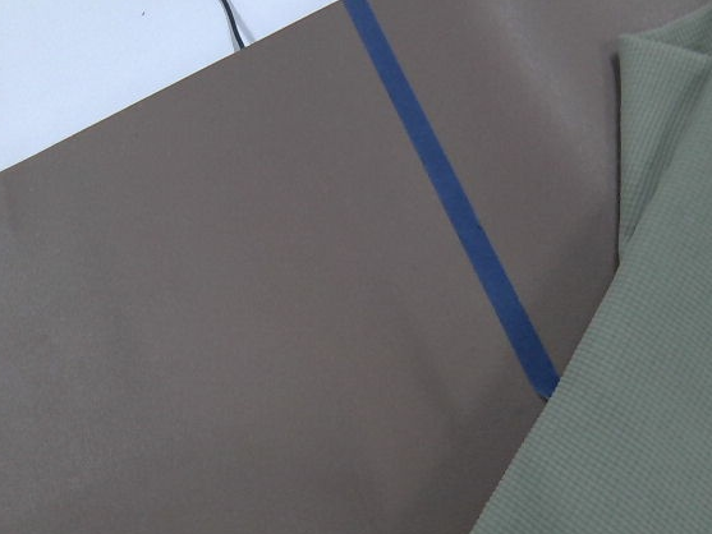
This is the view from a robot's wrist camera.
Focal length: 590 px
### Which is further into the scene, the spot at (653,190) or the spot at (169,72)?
The spot at (169,72)

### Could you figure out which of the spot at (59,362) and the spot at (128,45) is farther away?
The spot at (128,45)

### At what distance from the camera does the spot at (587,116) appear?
24 centimetres

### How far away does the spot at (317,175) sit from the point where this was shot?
26 centimetres

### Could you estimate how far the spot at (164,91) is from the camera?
29 centimetres

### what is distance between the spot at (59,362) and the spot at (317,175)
14 centimetres

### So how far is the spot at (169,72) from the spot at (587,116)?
30 centimetres

